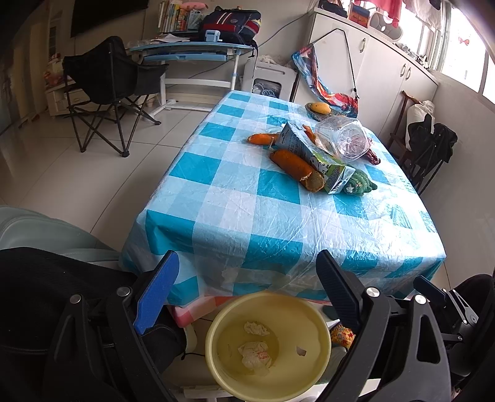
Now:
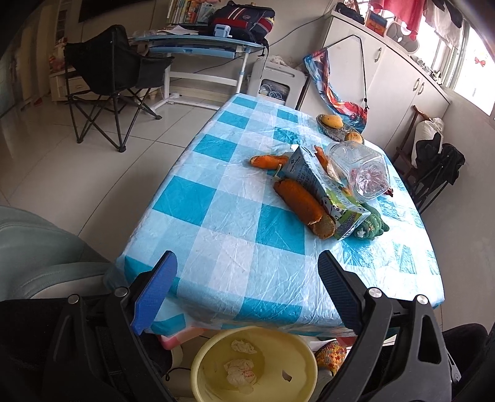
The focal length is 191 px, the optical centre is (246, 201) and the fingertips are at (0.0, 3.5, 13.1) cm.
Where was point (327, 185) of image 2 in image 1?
[313, 149]
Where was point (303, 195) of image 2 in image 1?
[294, 159]
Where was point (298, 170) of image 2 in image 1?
[288, 141]
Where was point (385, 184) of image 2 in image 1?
[364, 145]
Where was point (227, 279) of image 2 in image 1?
[235, 220]
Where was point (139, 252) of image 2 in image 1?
[159, 205]
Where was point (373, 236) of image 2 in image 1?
[362, 192]
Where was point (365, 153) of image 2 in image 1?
[346, 122]
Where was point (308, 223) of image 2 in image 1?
[300, 179]
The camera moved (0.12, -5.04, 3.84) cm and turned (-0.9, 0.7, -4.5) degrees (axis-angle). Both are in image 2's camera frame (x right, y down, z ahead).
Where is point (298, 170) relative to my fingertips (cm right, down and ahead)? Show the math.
In image 1: (288, 141)
Lens distortion: too large to triangulate
Depth ≈ 23.0 cm
Right of the camera ≈ 6.4 cm
Down from the camera ≈ -3.8 cm
Offset = (right, down, depth) - fingertips = (6.4, -3.8, 23.0) - (0.0, 3.5, 13.1) = (6.4, -7.3, 9.9) cm
Between the fingers? no
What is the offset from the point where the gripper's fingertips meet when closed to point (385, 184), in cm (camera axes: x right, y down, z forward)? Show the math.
In image 1: (364, 145)
Lens distortion: too large to triangulate
Depth ≈ 19.5 cm
Right of the camera ≈ 17.6 cm
Down from the camera ≈ -2.1 cm
Offset = (right, down, depth) - fingertips = (17.6, -2.1, 19.5) - (0.0, 3.5, 13.1) = (17.6, -5.6, 6.4) cm
Between the fingers? no
